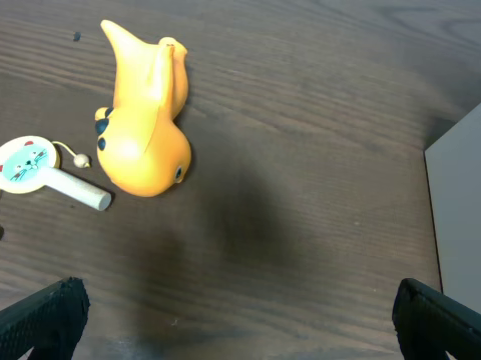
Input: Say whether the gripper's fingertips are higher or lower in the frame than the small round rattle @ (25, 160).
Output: The gripper's fingertips are lower in the frame.
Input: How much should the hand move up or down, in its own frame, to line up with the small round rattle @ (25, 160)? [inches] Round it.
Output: It's 1 in down in the gripper's frame.
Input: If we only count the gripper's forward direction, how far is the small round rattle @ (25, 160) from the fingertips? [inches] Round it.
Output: I'd say 7 in.
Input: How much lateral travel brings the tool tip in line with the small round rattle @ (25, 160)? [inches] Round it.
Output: From here, 7 in to the left.
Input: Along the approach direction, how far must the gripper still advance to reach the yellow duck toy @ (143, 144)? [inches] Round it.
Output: Roughly 5 in.
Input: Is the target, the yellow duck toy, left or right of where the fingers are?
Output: It's left for the yellow duck toy.
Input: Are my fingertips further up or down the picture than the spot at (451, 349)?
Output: The fingertips are further up in the picture.
